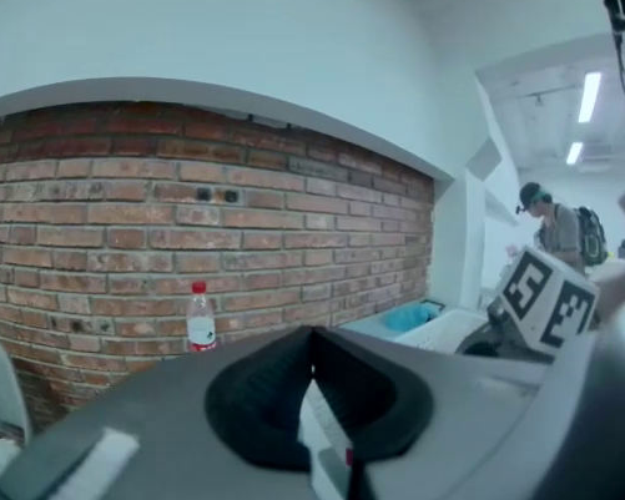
Prompt: Now find how far the spot at (175, 212) is from the spot at (409, 165). Answer in centimetres.
Response: 89.2 cm.

Prompt: how far between the spot at (175, 129) and the spot at (144, 332)
Answer in centimetres.
Response: 54.7 cm.

Prompt: How far is the spot at (157, 208) from where the picture was taken? Answer in centimetres.
Response: 37.7 cm.

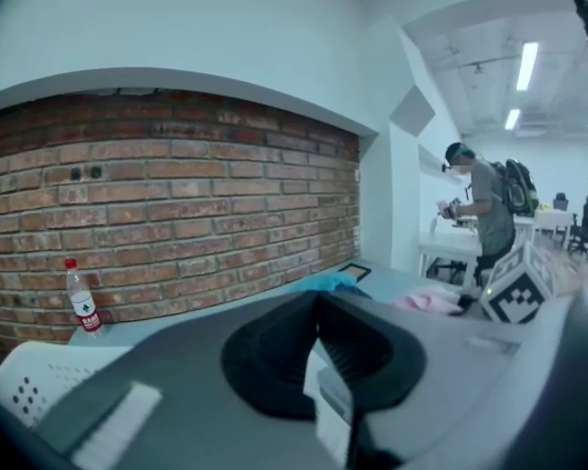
Prompt: Now find how far the spot at (462, 280) is from the spot at (210, 122). Answer in centimetres.
Response: 259.9 cm.

Prompt: how far between the spot at (263, 241) and the spot at (337, 152)
Answer in centimetres.
Response: 53.0 cm.

Prompt: How far is the spot at (462, 280) from where the picture was taken? Answer in centimetres.
Response: 139.9 cm.

